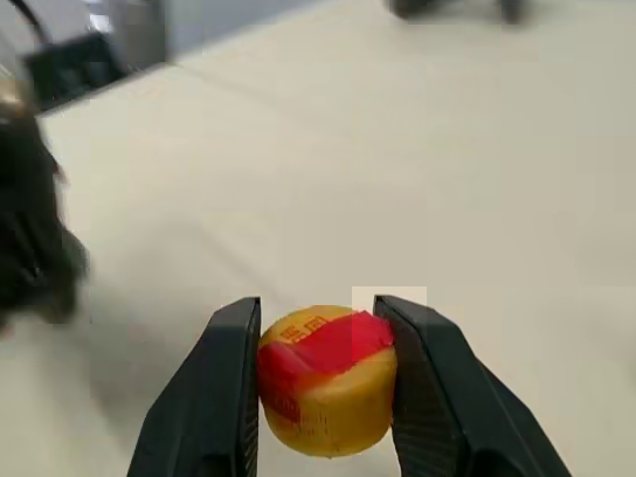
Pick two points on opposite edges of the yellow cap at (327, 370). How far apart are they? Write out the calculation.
Actual size ≈ 2.8 cm
Edges: (327, 305), (327, 456)
Size in pixels = 456 - 305 = 151 px
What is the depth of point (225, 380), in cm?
6.7
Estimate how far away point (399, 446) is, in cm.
8.1
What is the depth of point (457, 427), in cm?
6.1
